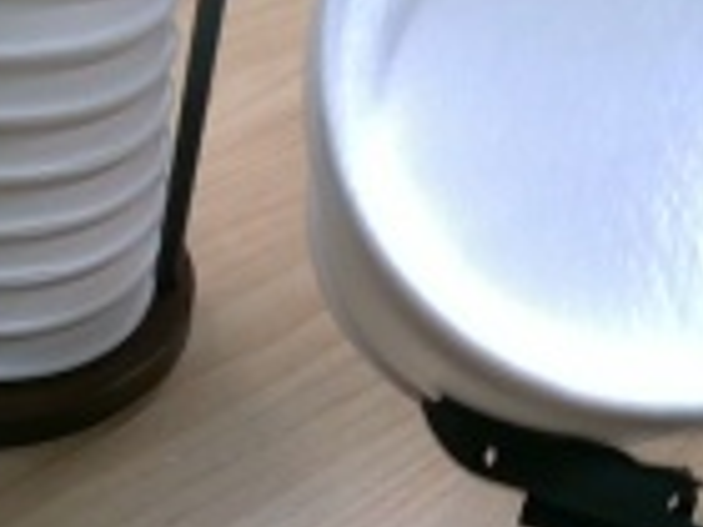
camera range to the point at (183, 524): 9.8 in
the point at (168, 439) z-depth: 10.5 in
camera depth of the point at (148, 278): 10.9 in
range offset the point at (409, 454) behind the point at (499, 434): 4.7 in
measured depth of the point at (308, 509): 10.1 in
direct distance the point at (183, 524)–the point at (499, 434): 4.5 in
